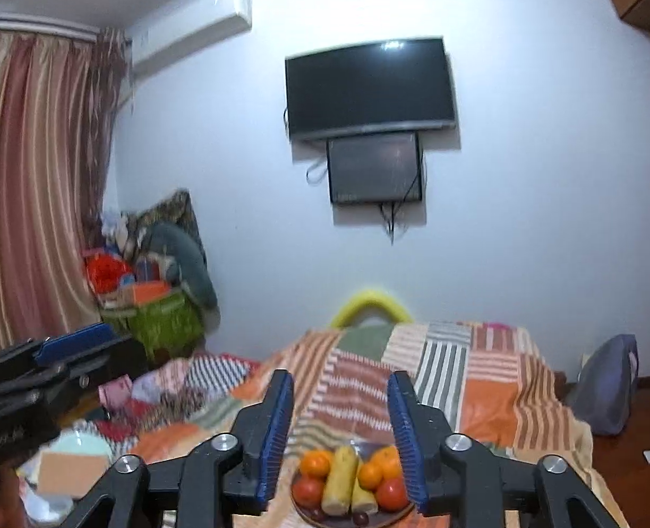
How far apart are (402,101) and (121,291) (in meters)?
1.55

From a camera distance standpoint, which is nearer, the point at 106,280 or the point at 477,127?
the point at 477,127

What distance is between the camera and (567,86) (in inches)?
40.34

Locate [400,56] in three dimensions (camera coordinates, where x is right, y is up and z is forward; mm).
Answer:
(308, 906, 1186)

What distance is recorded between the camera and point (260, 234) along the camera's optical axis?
1.62 m

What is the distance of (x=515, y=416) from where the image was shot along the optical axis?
0.47 m

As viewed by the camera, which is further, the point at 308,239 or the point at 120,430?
the point at 308,239

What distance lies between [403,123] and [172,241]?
49.52 inches

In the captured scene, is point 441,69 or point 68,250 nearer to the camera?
point 441,69

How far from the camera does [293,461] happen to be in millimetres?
458

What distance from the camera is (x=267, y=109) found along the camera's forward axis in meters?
1.49

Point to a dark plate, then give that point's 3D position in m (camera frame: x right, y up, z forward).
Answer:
(376, 520), at (0.064, -0.326, 0.323)

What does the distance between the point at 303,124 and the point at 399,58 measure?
523 mm

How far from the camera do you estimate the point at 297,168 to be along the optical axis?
1.50 meters

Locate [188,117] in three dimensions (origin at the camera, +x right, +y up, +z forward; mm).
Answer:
(-774, 857, 1632)

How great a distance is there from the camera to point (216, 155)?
1618mm

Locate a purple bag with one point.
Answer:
[607,390]

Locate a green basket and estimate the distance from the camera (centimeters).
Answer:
[161,315], 149.3 centimeters

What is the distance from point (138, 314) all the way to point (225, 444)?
158.3 cm

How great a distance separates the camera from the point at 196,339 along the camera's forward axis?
5.800ft

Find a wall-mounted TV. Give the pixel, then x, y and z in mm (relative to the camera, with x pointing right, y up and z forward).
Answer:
(371, 88), at (191, 757, 1252)
